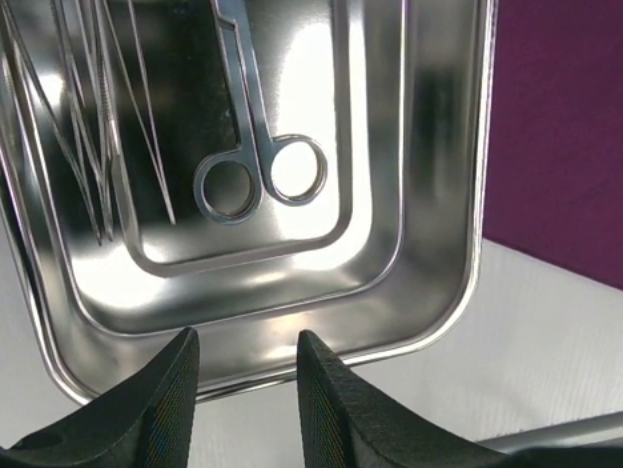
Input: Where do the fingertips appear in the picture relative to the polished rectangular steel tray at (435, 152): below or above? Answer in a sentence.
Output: The fingertips appear below the polished rectangular steel tray at (435, 152) in the picture.
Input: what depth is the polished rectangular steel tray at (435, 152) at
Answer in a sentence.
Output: The polished rectangular steel tray at (435, 152) appears at a camera distance of 20.0 cm.
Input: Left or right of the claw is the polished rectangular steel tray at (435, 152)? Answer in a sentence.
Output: From the hand's current position, the polished rectangular steel tray at (435, 152) is to the right.
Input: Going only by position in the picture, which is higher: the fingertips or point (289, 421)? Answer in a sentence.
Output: In the picture, the fingertips appear higher than point (289, 421).
